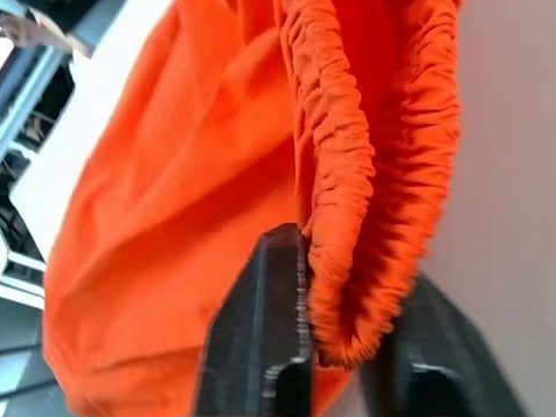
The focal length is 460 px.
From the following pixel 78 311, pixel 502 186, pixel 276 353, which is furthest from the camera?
pixel 78 311

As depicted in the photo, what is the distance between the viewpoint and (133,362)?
160 mm

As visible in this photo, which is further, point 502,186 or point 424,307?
point 502,186

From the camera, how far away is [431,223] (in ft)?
0.21

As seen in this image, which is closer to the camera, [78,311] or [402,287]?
[402,287]

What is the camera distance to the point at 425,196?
0.07 m

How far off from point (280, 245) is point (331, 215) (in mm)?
12

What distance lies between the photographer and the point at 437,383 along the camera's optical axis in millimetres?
61

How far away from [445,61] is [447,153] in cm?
1.4

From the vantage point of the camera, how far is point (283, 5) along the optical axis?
77mm

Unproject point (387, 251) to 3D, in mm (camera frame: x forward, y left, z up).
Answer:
(65, -16, -6)

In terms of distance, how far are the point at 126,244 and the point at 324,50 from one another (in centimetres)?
12.3

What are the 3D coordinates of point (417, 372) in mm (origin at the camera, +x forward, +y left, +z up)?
(60, -19, -22)

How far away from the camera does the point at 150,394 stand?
0.16m

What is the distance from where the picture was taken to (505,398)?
0.06 m

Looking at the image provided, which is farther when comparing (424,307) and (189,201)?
(189,201)

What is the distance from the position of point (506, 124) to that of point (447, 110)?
9.4cm

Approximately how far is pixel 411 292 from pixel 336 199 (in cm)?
1.7

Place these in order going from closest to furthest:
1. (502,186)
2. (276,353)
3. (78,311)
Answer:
(276,353)
(502,186)
(78,311)

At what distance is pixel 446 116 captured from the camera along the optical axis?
66mm

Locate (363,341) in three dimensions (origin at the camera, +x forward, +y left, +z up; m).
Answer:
(0.064, -0.012, -0.019)

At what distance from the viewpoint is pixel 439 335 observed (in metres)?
0.06
